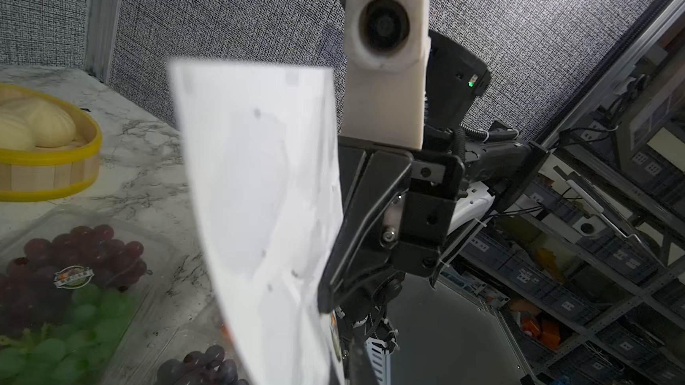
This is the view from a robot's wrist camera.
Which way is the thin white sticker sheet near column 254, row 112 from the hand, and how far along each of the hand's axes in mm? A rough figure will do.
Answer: 13 millimeters to the left / 81 millimeters up / 19 millimeters back
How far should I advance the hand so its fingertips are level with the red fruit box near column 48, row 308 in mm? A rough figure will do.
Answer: 89 millimeters
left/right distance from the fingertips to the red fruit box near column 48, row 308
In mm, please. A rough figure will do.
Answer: 225 millimeters to the left
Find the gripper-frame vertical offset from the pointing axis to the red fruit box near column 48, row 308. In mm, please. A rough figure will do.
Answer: 77 millimeters down
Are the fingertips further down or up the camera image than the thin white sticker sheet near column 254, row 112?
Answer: down
